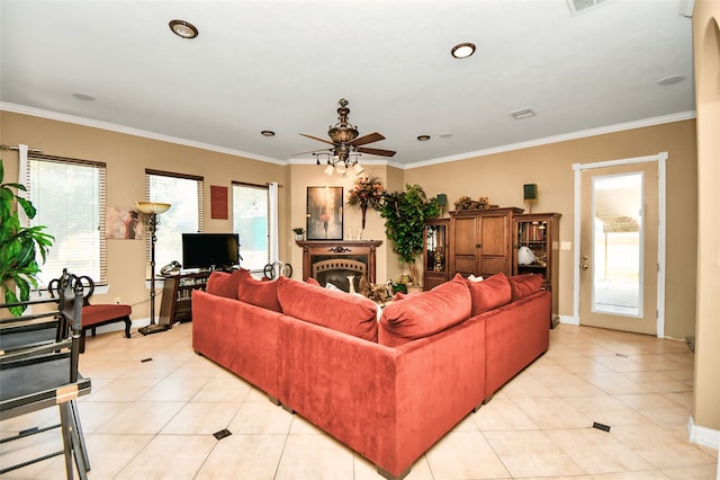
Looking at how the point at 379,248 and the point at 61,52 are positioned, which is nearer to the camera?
the point at 61,52

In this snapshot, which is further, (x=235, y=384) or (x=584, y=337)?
(x=584, y=337)

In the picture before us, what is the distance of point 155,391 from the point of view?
109 inches

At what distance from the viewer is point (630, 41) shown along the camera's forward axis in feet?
8.64

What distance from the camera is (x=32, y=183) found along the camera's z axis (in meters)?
4.02

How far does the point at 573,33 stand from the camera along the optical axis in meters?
2.54

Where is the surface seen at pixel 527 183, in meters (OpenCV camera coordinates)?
(2.79, -0.95, 5.38)

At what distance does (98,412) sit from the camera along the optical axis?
2.44 metres

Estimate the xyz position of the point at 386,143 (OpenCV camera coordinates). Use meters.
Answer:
(0.45, -1.64, 5.47)

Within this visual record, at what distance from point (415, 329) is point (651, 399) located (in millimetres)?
2388

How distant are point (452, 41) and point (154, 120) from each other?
397 centimetres

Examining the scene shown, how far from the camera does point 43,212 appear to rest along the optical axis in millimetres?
4090

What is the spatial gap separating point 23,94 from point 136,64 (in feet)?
5.95

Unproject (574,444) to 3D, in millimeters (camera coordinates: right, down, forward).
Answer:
(1395, 1329, 2094)

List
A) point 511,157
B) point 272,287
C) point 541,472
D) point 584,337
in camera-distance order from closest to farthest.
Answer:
1. point 541,472
2. point 272,287
3. point 584,337
4. point 511,157

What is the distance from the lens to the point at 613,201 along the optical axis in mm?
4645

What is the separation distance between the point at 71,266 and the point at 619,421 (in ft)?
20.1

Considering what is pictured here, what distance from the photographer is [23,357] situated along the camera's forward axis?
53.2 inches

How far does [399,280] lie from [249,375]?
3624 mm

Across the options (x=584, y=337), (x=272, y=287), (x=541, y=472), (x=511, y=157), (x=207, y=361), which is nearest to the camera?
(x=541, y=472)

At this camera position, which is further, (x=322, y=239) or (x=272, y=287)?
(x=322, y=239)

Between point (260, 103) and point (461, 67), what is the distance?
7.54 ft

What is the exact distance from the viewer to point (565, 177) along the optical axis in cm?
503
